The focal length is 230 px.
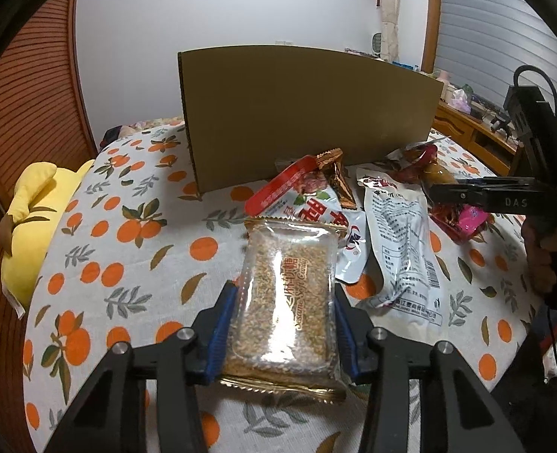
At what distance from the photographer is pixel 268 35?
1.512 m

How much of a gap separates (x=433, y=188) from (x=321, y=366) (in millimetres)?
194

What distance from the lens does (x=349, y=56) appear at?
0.148m

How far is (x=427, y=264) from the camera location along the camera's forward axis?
13.5 cm

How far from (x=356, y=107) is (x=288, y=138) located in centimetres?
7.4

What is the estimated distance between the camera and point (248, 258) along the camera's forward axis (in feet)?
0.402

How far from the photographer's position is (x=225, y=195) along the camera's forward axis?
0.198 m

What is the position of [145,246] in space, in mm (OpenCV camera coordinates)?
(-100, 15, 153)

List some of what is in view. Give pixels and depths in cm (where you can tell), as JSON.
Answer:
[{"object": "brown foil wrapper", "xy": [337, 176], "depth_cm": 19.5}, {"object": "clear sesame candy packet", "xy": [286, 307]}, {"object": "yellow plush toy", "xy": [35, 221]}, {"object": "brown cardboard box", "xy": [305, 112], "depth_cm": 17.8}, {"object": "bed", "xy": [144, 206], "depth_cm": 18.6}, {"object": "long white pouch", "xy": [403, 251], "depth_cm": 13.3}]

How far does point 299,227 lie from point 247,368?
8.4 cm

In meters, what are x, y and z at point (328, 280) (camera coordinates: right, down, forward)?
(0.026, 0.028, 0.116)

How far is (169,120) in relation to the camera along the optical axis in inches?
44.77

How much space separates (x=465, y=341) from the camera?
101 mm

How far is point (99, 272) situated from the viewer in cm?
13.1

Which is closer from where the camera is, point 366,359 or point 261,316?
point 366,359

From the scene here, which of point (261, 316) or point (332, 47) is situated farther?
point (332, 47)

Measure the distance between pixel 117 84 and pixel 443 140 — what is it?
218.3 cm

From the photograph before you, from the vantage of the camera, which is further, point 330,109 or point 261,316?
point 330,109
